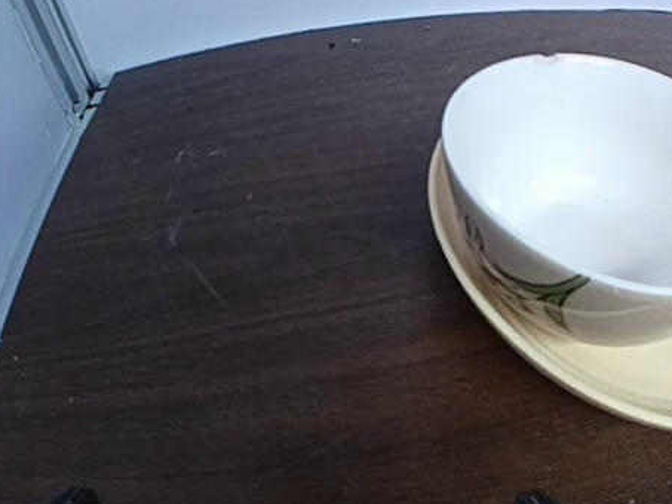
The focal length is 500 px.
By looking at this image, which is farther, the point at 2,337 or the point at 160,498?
the point at 2,337

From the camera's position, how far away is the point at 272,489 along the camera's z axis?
0.15 meters

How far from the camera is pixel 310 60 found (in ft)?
1.12

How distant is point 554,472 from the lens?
0.14 meters

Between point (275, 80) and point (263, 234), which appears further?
point (275, 80)

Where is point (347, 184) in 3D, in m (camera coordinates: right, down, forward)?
(0.006, -0.033, 0.243)

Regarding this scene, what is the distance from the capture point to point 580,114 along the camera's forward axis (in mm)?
180

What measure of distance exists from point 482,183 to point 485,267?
1.53 inches

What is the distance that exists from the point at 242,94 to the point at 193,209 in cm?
11.3

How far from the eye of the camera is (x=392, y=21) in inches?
14.62

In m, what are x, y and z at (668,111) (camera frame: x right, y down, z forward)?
(0.129, -0.054, 0.160)

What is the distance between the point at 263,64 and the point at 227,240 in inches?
6.99

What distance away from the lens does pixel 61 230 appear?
0.25m

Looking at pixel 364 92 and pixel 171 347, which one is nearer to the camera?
pixel 171 347

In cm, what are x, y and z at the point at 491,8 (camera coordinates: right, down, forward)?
(14.0, -21.5, 39.4)

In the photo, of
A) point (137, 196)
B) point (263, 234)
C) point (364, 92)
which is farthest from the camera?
point (364, 92)

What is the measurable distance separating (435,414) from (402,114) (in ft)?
0.58

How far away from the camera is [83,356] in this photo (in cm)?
19.2

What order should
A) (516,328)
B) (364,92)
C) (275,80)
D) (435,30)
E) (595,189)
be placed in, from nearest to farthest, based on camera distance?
1. (516,328)
2. (595,189)
3. (364,92)
4. (275,80)
5. (435,30)

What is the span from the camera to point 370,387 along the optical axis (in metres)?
0.17

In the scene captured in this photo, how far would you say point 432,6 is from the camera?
1.287 feet

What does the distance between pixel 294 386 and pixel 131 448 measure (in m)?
0.07

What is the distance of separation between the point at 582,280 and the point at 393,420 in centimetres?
8.1
